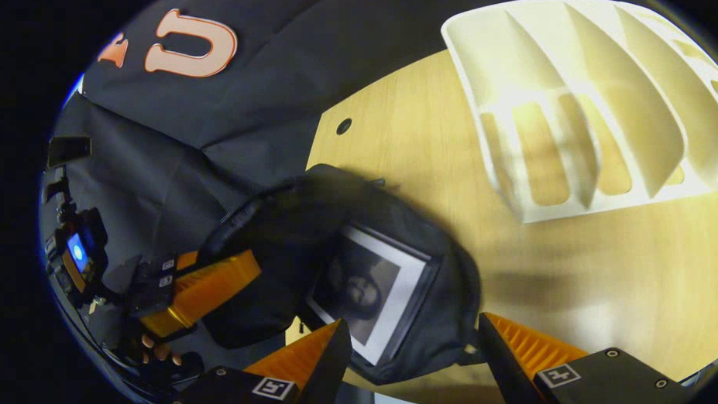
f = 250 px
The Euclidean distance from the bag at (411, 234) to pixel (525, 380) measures 25.7 centimetres.
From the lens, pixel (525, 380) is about 5.5 centimetres away.
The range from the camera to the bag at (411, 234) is 31.0 centimetres.
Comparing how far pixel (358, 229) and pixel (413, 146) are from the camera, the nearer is pixel (358, 229).
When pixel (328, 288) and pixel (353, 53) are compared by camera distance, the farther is pixel (353, 53).
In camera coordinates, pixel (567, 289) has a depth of 17.6 centimetres.
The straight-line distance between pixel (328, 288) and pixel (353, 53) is 57.6 centimetres.
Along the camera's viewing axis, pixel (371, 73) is 58.2 centimetres out.
